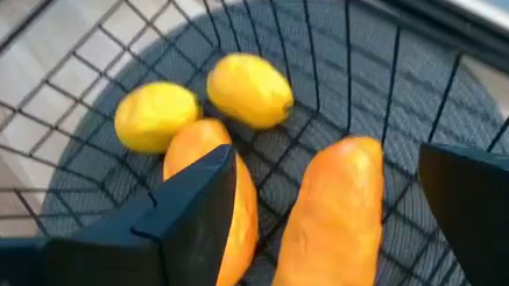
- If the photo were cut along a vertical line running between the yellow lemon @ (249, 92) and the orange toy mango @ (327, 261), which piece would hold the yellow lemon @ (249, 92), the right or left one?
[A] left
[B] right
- [A]
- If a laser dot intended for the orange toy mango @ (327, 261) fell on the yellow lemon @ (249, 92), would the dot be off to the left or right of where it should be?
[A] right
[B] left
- [B]
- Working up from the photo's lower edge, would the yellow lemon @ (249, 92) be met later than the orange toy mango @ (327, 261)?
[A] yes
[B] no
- [A]
